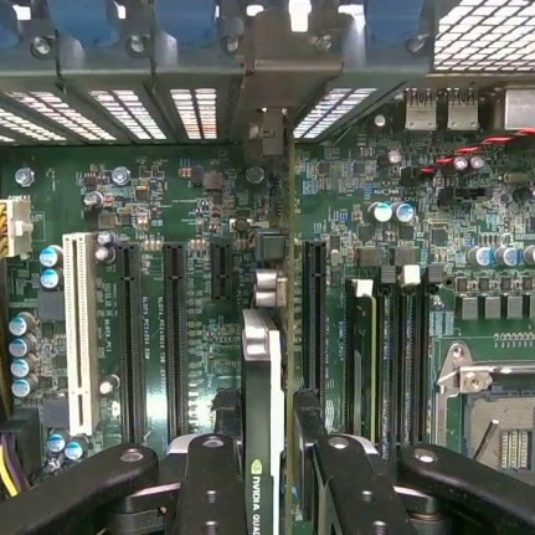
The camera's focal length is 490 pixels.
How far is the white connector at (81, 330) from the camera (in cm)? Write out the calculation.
Real size ≈ 8.6 cm
Edge pixels: (79, 232), (85, 434)
Size in the image = sqrt((85 - 79)^2 + (434 - 232)^2) = 202 px
Distance = focal length * real size / size in the image = 490 * 8.6 / 202 = 20.9 cm
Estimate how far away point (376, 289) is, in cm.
21.2
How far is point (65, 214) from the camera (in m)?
0.213
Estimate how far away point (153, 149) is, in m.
0.214
